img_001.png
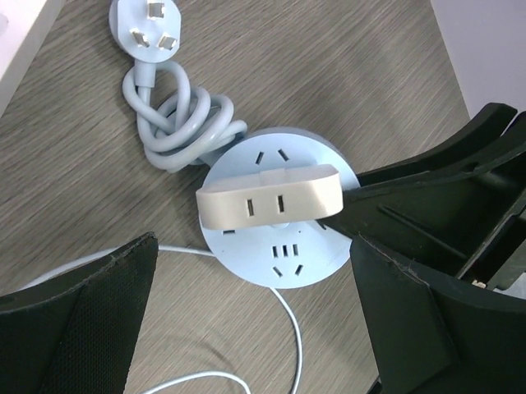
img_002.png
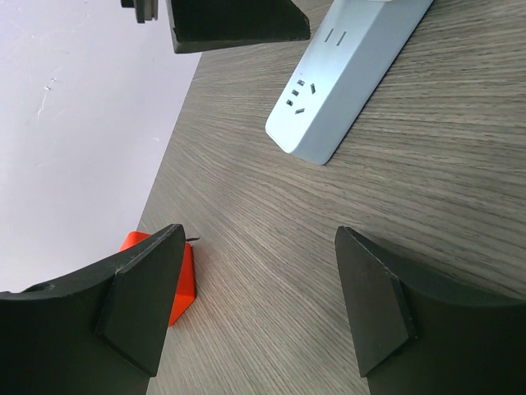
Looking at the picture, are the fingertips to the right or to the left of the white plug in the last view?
Left
